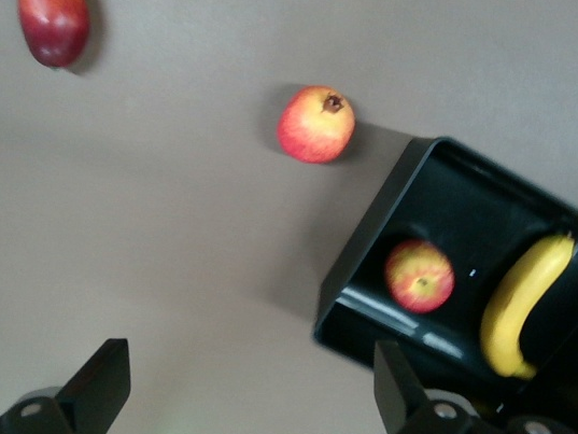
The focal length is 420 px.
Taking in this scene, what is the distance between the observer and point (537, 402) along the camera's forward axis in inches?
20.75

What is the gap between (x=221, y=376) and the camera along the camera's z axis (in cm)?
57.6

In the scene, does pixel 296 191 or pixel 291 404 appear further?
pixel 291 404

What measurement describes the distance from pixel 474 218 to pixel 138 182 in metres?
0.402

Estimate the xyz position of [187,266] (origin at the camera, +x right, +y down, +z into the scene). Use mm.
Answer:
(-129, 63, 529)

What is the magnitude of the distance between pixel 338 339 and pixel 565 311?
0.967 feet

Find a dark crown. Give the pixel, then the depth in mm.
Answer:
(334, 103), 393 mm

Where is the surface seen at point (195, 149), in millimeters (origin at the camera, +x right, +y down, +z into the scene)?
(-110, -79, 483)

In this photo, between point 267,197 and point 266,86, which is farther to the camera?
point 267,197

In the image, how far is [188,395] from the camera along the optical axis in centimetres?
58.8

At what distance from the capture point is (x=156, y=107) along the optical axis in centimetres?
47.1

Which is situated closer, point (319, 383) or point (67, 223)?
point (67, 223)

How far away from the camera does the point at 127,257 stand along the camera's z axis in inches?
20.86

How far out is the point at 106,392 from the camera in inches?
5.16

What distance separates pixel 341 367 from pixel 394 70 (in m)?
0.380

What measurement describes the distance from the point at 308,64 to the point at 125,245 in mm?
314

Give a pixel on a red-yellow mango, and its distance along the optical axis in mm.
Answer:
(52, 1), 393 mm

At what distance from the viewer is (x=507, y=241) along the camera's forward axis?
0.501 metres

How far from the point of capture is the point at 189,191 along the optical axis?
19.65 inches
